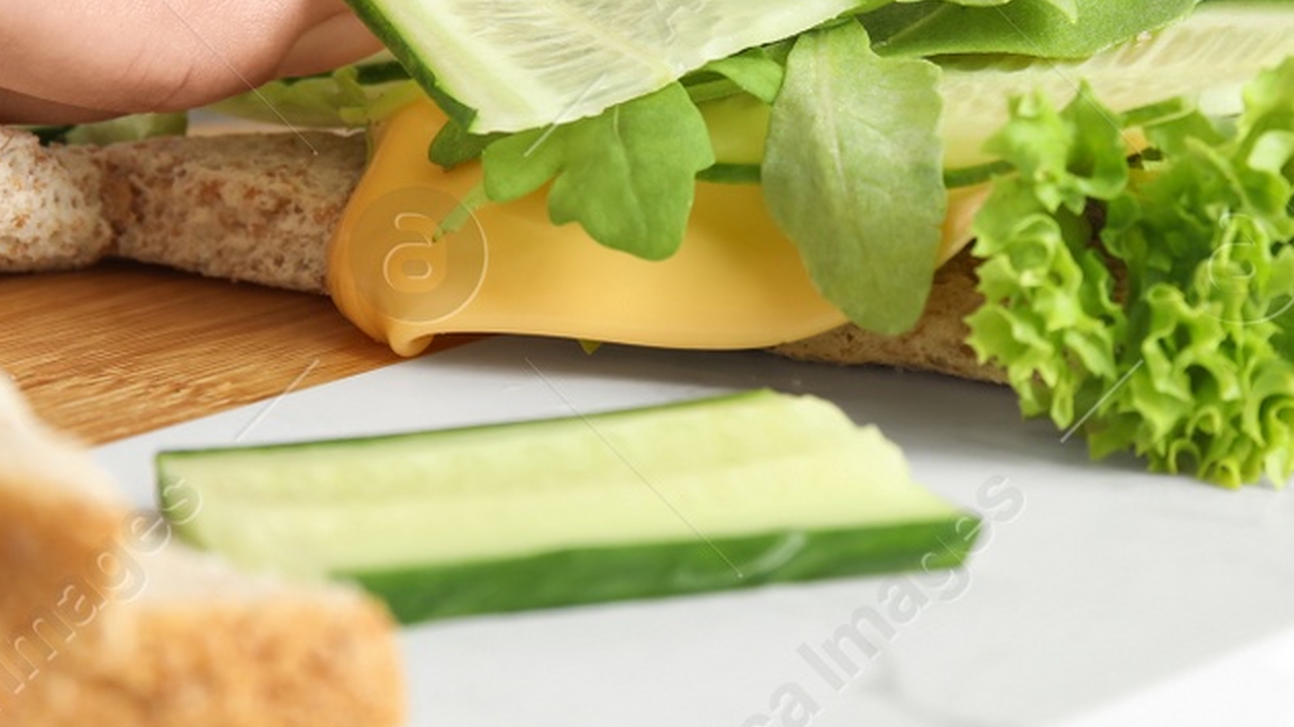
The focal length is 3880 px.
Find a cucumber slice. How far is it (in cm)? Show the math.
Location: (571, 509)
Endpoints: (169, 515), (973, 515)
Apparent span = 973 - 169 = 804 px
True span ≈ 6.1 cm
Depth = focal length * true span / apparent span = 3880 * 6.1 / 804 = 29.4 cm
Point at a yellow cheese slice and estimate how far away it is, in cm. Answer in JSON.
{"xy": [730, 227], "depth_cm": 34.3}
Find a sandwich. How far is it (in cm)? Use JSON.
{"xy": [988, 157], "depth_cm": 33.7}
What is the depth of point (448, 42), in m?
0.34
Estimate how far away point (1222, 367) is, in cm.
31.4
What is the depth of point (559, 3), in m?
0.35
